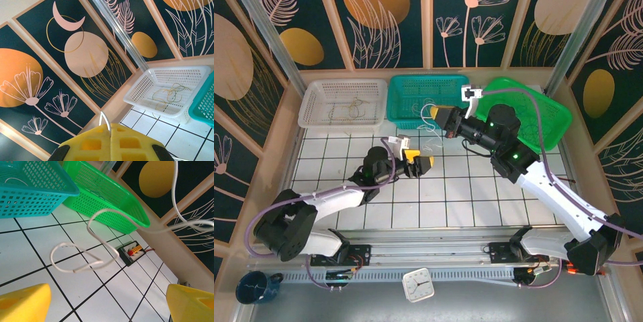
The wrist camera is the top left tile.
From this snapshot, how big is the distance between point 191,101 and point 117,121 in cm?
44.2

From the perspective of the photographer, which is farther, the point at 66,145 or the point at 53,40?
the point at 53,40

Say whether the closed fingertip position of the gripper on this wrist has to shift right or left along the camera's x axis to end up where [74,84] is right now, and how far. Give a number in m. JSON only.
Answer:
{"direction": "left", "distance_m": 0.177}

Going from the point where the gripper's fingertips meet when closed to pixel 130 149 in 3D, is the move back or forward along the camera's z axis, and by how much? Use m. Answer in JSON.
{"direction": "back", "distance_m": 0.033}

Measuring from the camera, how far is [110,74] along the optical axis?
0.81 meters

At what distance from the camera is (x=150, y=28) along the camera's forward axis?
646 millimetres

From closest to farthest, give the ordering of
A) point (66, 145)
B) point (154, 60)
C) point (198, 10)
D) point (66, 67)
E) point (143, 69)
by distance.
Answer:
1. point (66, 145)
2. point (198, 10)
3. point (66, 67)
4. point (154, 60)
5. point (143, 69)

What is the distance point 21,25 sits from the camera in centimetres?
59.0

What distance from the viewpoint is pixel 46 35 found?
2.093 ft

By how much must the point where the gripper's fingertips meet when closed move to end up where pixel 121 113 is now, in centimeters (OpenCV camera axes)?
(8.9, 16.0, 71.3)

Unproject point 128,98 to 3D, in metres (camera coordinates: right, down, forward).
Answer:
(0.116, 0.092, 0.722)

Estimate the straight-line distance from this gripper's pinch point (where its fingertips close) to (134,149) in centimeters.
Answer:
3.6

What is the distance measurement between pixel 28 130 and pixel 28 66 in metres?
0.30

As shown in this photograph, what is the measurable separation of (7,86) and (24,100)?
0.308 ft

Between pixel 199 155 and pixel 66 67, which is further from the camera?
pixel 66 67

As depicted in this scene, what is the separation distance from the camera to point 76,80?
0.72 meters

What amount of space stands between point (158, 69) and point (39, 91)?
2.057 feet

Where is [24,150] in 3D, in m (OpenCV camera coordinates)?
(-0.396, 0.329, 0.626)

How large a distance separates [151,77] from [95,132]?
765 mm

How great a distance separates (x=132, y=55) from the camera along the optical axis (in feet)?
2.81

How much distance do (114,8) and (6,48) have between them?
561mm

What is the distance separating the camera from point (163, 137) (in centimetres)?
51.6

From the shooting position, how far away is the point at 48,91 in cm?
65.8

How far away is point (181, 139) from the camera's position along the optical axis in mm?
469

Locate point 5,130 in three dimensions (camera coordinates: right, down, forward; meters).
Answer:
(-0.455, 0.219, 0.589)

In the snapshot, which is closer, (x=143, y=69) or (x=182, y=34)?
(x=182, y=34)

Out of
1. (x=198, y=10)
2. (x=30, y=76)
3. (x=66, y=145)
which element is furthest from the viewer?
(x=30, y=76)
